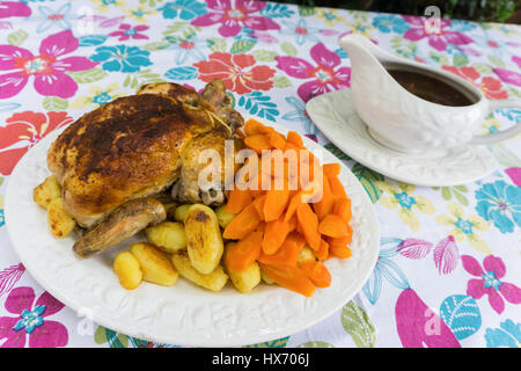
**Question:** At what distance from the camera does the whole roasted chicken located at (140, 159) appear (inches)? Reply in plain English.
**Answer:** The depth of the whole roasted chicken located at (140, 159) is 16.8 inches.

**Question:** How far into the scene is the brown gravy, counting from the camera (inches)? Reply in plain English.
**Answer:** Seen from the camera, the brown gravy lies at a depth of 22.9 inches.

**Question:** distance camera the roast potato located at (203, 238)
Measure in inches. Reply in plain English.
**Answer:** The camera sees the roast potato located at (203, 238) at a depth of 16.0 inches.

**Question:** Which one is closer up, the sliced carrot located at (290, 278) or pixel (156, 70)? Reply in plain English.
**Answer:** Of the sliced carrot located at (290, 278) and pixel (156, 70), the one in front from the camera's view is the sliced carrot located at (290, 278).

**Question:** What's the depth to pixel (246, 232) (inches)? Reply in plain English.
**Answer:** The z-distance from the camera to pixel (246, 232) is 16.8 inches.

